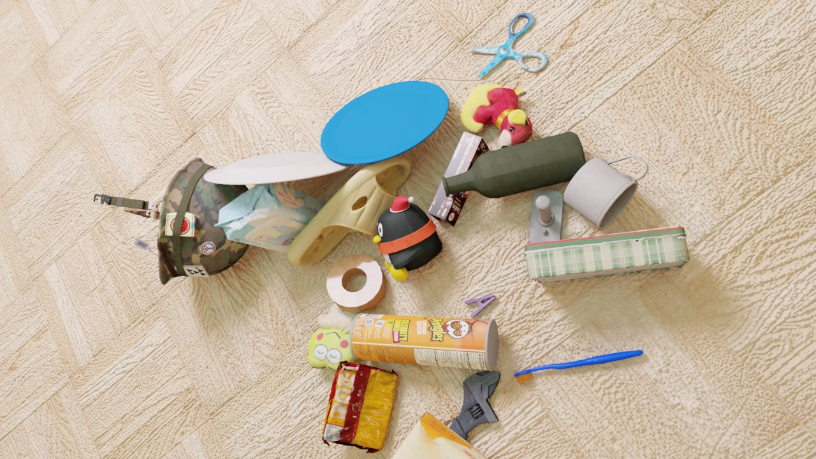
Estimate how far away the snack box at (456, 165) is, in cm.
93.5
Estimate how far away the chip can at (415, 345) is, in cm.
88.9
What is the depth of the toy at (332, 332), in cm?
96.0
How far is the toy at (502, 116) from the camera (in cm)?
93.4
